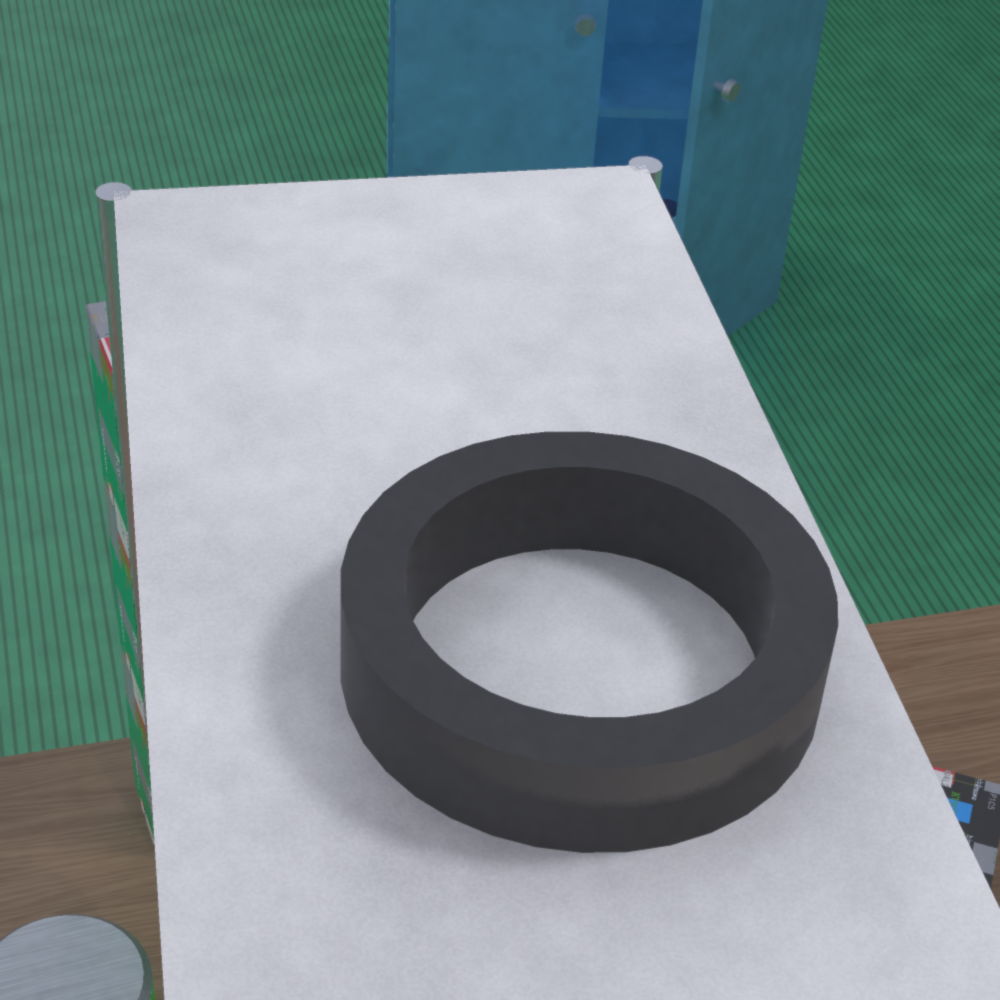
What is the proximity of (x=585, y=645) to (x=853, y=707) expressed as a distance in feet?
0.190

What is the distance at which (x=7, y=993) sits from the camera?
0.897 metres

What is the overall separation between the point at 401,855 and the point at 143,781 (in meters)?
0.657

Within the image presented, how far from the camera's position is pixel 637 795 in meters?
0.362

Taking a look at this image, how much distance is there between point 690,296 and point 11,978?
1.799 feet

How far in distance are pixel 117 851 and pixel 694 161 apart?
5.170ft

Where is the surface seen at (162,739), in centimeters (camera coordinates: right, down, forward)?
(-6.8, 4.8, 38.9)

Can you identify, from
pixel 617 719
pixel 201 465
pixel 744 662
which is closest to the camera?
pixel 617 719

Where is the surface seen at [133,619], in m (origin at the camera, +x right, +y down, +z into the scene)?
(-0.171, 0.056, 0.905)

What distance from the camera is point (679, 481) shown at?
16.62 inches

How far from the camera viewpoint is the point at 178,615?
41.7 cm

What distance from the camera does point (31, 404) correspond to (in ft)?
8.208

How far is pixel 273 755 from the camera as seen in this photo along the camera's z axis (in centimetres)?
38.7

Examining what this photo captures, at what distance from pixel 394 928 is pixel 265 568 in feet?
0.338

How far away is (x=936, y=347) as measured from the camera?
270.6 centimetres

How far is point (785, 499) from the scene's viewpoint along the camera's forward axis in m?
0.458

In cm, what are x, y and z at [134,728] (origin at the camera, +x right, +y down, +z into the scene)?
(-18.7, 11.7, 99.1)

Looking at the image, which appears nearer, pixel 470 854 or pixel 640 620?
pixel 470 854

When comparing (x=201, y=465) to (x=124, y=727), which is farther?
(x=124, y=727)

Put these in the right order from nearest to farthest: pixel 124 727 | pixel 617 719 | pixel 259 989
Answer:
pixel 259 989
pixel 617 719
pixel 124 727

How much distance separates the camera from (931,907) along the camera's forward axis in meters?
0.365

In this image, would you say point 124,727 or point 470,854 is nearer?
point 470,854

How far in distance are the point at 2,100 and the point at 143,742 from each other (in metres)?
2.366
